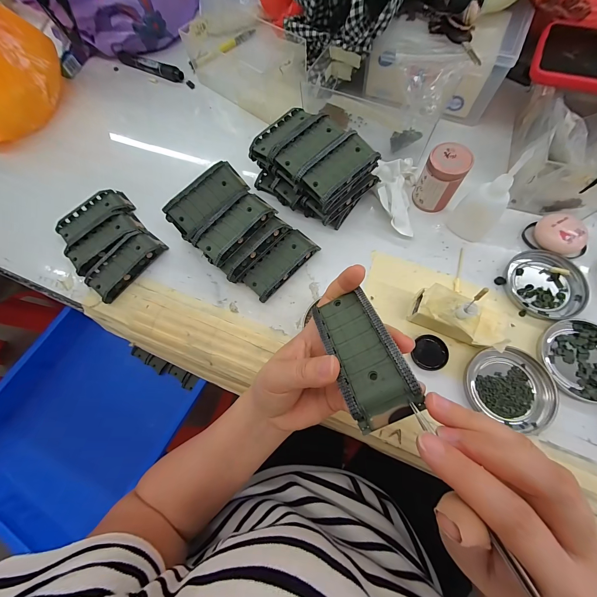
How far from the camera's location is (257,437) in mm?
245

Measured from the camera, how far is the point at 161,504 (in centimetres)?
26.7

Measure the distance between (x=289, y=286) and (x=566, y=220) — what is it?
317 mm

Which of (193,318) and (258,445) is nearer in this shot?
(258,445)

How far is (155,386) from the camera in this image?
0.596 metres

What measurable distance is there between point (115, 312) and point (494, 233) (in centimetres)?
46.8

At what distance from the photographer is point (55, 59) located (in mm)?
450

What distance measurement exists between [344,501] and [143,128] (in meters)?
0.662

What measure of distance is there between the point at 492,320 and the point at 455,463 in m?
0.179

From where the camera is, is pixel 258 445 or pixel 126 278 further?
pixel 126 278

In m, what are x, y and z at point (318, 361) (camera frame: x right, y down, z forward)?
(0.013, 0.041, 0.175)

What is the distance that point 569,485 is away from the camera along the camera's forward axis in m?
0.114

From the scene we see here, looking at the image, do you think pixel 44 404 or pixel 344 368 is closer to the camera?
pixel 344 368

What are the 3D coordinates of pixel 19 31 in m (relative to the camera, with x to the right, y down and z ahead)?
(-0.411, -0.394, 0.399)

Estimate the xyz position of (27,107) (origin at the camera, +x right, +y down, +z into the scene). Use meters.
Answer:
(-0.416, -0.294, 0.416)

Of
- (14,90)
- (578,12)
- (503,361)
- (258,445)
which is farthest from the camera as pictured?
(14,90)

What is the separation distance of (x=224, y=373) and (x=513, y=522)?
24.8 cm

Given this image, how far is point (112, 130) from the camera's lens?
479 millimetres

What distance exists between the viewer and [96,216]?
1.194ft

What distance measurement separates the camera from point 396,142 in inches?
14.36

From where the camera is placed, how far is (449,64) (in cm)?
31.8

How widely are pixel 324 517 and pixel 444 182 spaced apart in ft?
1.247

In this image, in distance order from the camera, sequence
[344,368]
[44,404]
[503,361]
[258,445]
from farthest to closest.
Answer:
1. [44,404]
2. [503,361]
3. [258,445]
4. [344,368]
